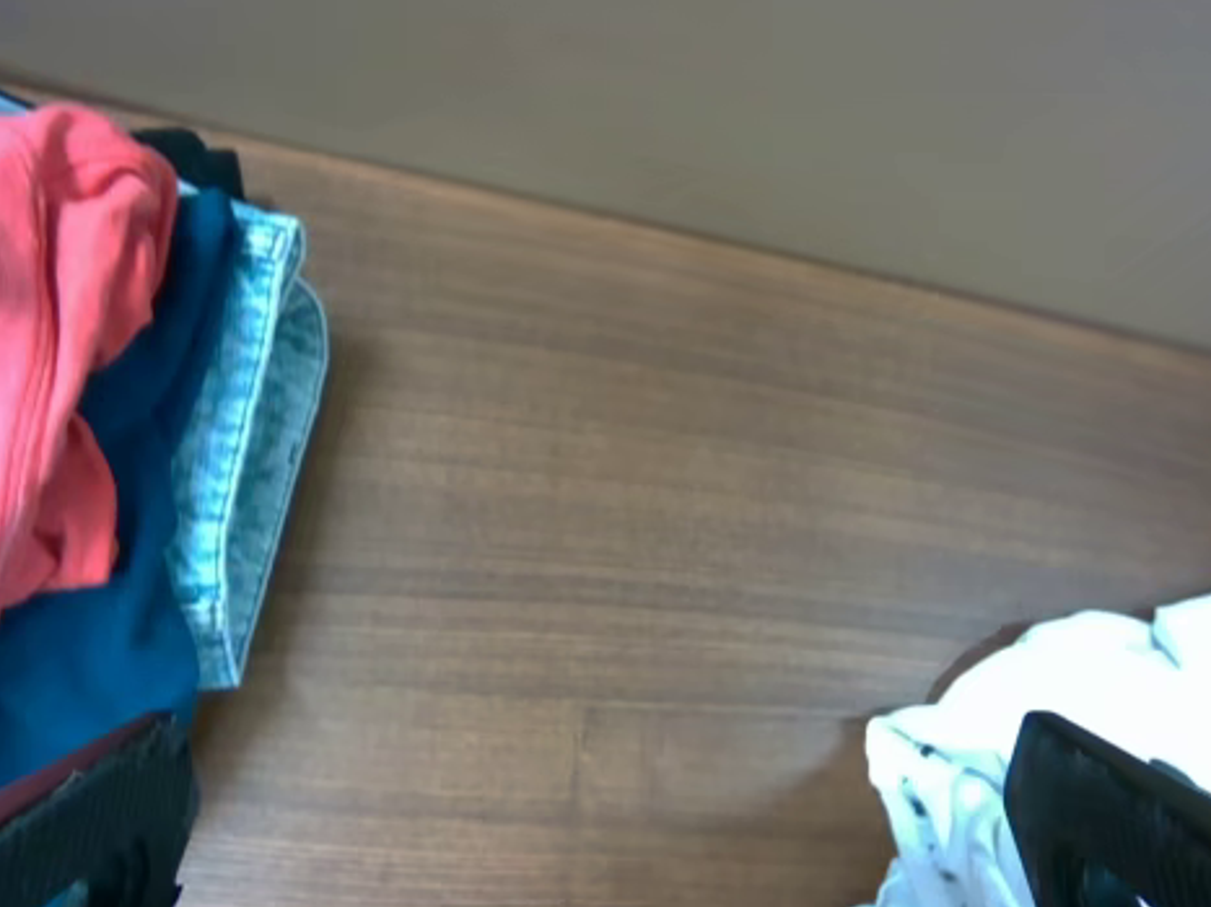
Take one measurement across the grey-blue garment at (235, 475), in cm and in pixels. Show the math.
True span ~ 16.6 cm
Endpoints: (196, 639), (297, 220)
Apparent span = sqrt((297 - 196)**2 + (639 - 220)**2) = 431 px
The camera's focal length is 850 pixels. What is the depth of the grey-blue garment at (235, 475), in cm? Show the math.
Distance from the camera = focal length * true span / apparent span = 850 * 16.6 / 431 = 32.7 cm
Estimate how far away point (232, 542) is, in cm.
32.5
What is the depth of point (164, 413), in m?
0.300
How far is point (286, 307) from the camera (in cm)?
37.2
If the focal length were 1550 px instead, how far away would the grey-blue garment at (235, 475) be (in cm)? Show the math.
Distance from the camera = focal length * true span / apparent span = 1550 * 16.6 / 431 = 59.7 cm
